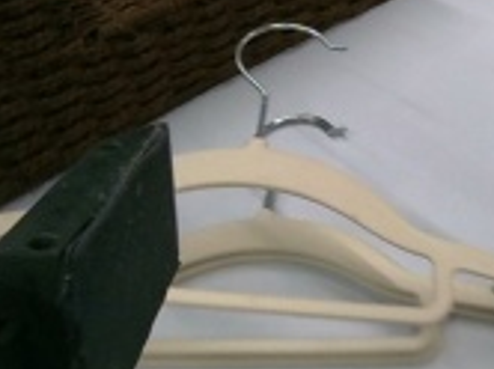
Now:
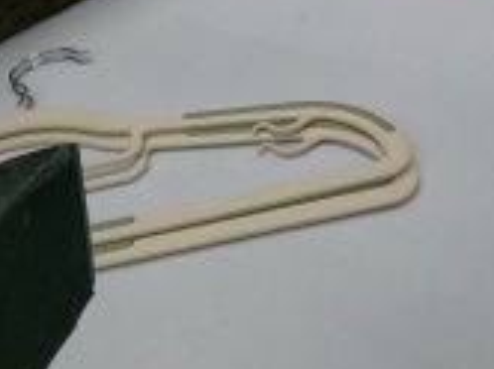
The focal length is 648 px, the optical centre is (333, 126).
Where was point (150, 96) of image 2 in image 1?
[426, 211]
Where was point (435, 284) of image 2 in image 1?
out of view
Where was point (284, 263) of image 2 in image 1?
out of view
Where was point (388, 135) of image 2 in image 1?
out of view
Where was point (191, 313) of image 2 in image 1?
out of view
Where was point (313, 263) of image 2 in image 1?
out of view
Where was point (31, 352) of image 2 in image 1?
on the gripper
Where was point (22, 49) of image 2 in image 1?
[255, 95]
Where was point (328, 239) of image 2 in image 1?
out of view
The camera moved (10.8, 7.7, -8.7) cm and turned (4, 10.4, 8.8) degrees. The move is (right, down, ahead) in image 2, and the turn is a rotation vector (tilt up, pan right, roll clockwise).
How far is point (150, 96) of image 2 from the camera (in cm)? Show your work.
Match in image 1: (426, 211)
Lens distortion: small
Without the rotation = (426, 211) rotated by (-4, -10.4, -8.8) degrees = (324, 250)
Disparity in x = 324 - 150 = 174 px
Pixels from centre = 324 - 333 = -9 px
Depth = (focal length * move right - pixels from centre * move ahead) / disparity = (648 * 10.8 - (-9) * (-8.7)) / 174 = (6998.4 - 78.3) / 174 = 6920.1 / 174 = 39.8 cm
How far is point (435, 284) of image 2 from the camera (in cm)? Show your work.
Match in image 1: out of view, so can't triangulate
Depth by eye ≈ 25.8 cm
